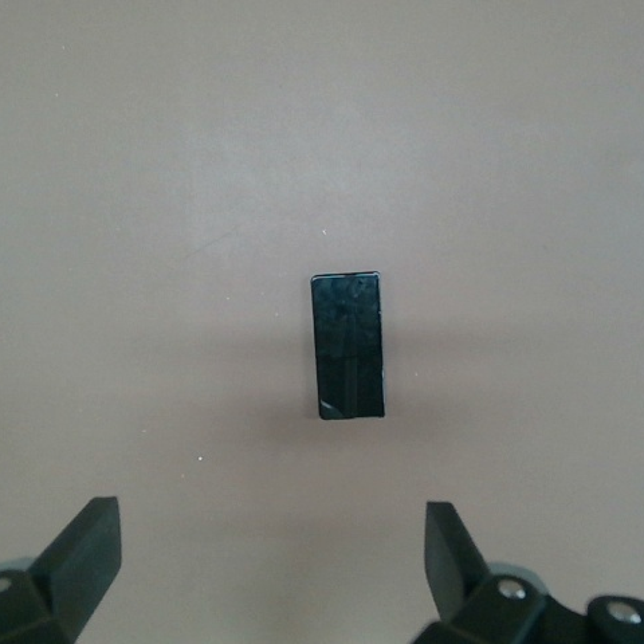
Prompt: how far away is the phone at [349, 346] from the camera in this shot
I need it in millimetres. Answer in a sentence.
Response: From where the picture was taken, the phone at [349, 346] is about 555 millimeters away.

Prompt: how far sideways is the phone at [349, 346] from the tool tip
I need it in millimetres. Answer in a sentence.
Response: Centering the tool tip on the phone at [349, 346] calls for a sideways translation of 54 millimeters right.

